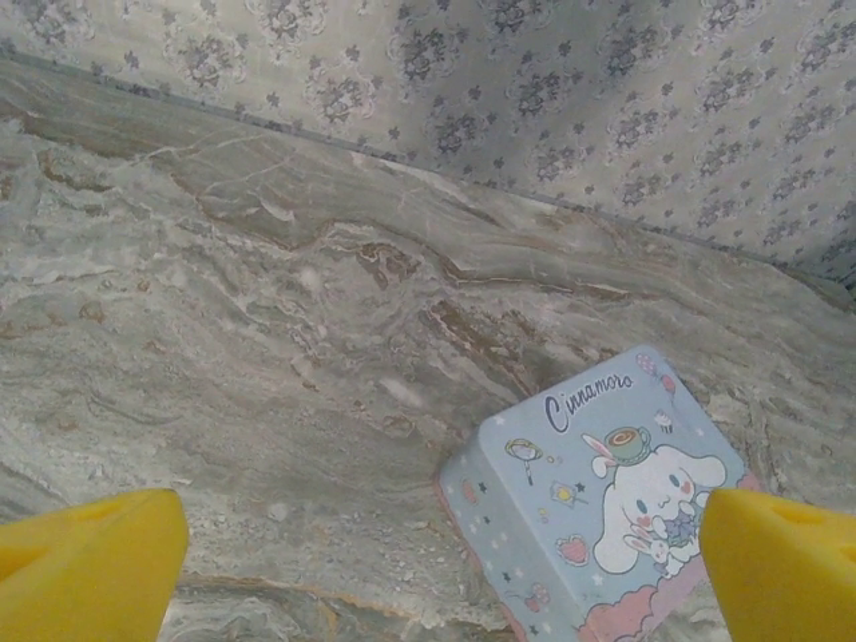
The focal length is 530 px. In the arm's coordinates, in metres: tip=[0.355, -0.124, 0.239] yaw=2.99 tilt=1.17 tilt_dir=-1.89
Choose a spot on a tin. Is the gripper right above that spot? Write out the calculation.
Tin: at (609, 495)
Spot straight below the gripper: below the image
Error right in the image ≈ 0.158 m
Error up in the image ≈ 0.080 m
Image right, in the arm's axes = (cos(yaw), sin(yaw)) = (cos(2.99), sin(2.99)) = (-0.989, 0.151)
Image up, in the arm's axes = (-sin(yaw), cos(yaw)) = (-0.151, -0.989)
Move = error right · image right + error up · image up = 0.158 · (-0.989, 0.151) + 0.080 · (-0.151, -0.989) = (-0.168, -0.055) m
Goal = tip + move = (0.355, -0.124) + (-0.168, -0.055) = (0.187, -0.179) m
Length of the move = √((-0.168)² + (-0.055)²) = 0.177 m
Lined up (within 0.02 m)? 0.177 ≥ 0.02, so no
